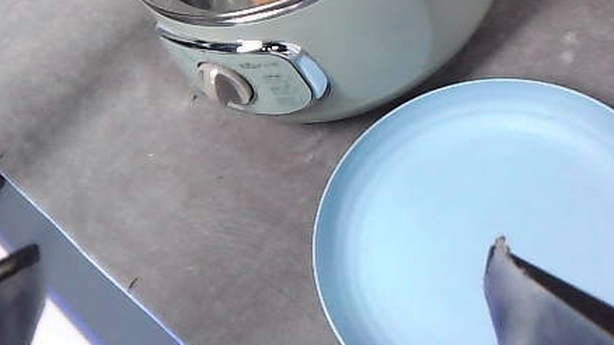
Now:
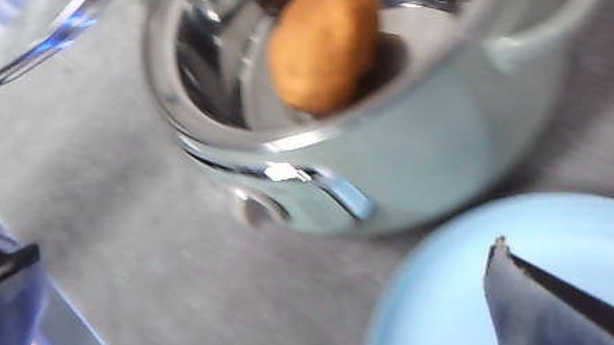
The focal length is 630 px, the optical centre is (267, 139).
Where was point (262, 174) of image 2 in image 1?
[233, 49]
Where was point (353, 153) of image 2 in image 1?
[316, 25]
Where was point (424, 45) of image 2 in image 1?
out of view
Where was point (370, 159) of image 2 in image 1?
[330, 32]
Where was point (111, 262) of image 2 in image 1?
[76, 165]
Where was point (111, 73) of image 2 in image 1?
out of view
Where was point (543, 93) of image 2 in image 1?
out of view
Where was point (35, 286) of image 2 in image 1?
on the gripper
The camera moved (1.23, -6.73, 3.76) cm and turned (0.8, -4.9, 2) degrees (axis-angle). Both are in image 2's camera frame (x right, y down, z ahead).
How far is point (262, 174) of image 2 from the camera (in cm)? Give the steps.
Match in image 1: (233, 49)
Lens distortion: small
Without the rotation = (233, 49) rotated by (-0.8, 4.9, -2) degrees = (284, 58)
Disparity in y = 58 − 174 = -116 px
Pixels from centre = 58 − 139 = -81 px
Depth = (focal length × move down − pixels from centre × move ahead) ÷ disparity = (630 × (-6.73) − (-81) × 3.76) ÷ (-116) = (-4239.9 − (-304.56)) ÷ (-116) = -3935.34 ÷ (-116) = 33.9 cm
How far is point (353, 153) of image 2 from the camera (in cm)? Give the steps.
Match in image 1: (316, 25)
Lens distortion: small
Without the rotation = (316, 25) rotated by (-0.8, 4.9, -2) degrees = (367, 30)
Disparity in y = 30 − 153 = -123 px
Pixels from centre = 30 − 139 = -109 px
Depth = (focal length × move down − pixels from centre × move ahead) ÷ disparity = (630 × (-6.73) − (-109) × 3.76) ÷ (-123) = (-4239.9 − (-409.84)) ÷ (-123) = -3830.06 ÷ (-123) = 31.1 cm
